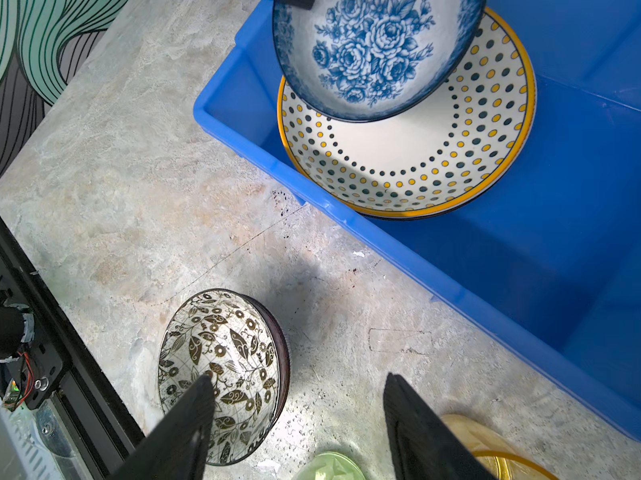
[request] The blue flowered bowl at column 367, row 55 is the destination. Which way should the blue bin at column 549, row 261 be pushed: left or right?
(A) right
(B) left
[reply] B
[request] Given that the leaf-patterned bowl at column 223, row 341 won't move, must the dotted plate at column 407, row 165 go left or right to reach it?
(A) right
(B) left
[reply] B
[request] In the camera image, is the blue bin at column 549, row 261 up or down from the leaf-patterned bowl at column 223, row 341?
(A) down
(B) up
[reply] B
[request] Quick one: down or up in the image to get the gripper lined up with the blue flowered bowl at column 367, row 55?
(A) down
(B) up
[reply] B
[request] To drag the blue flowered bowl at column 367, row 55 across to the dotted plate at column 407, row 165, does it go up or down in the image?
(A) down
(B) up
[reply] A
